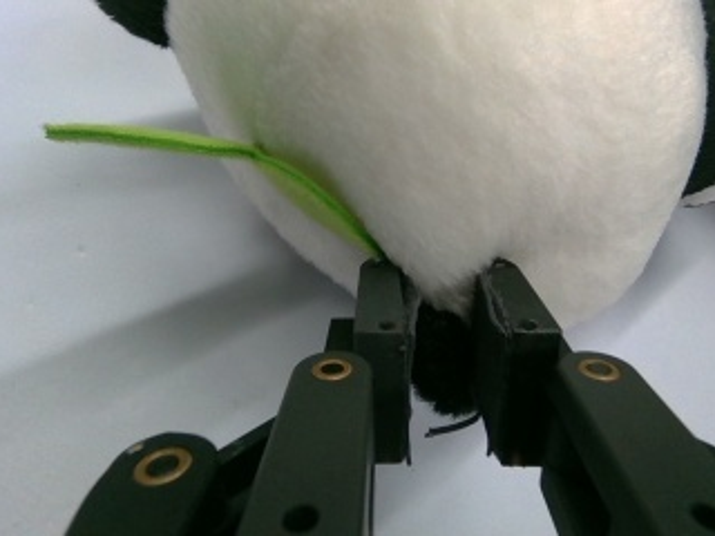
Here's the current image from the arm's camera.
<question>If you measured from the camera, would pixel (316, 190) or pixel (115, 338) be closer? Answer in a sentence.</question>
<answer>From the camera's viewpoint, the closer of pixel (316, 190) and pixel (115, 338) is pixel (316, 190).</answer>
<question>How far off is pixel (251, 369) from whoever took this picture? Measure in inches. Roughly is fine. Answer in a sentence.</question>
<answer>Along the camera's viewing axis, pixel (251, 369) is 5 in out.</answer>
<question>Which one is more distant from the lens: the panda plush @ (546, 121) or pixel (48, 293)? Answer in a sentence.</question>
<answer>Between pixel (48, 293) and the panda plush @ (546, 121), the one that lies farther from the camera is pixel (48, 293).</answer>
